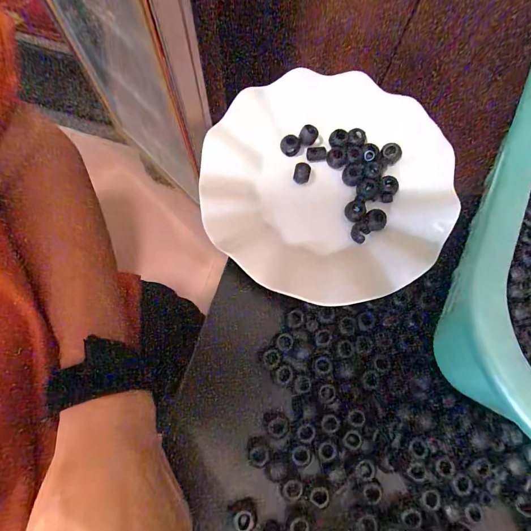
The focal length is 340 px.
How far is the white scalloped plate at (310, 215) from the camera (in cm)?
25.9
